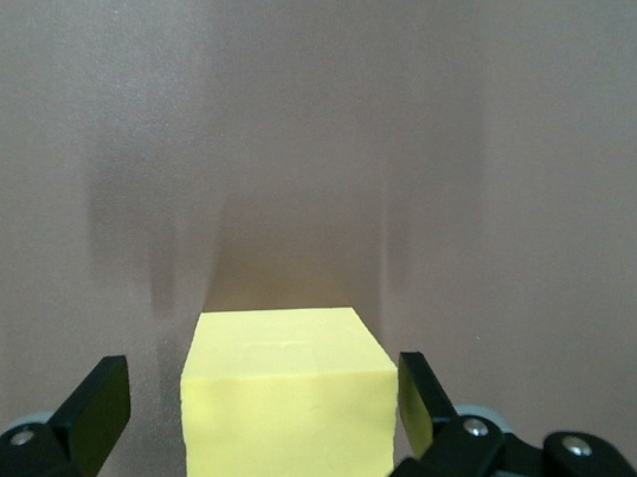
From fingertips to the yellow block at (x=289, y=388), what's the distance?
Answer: The separation between the fingertips and the yellow block at (x=289, y=388) measures 37 millimeters.
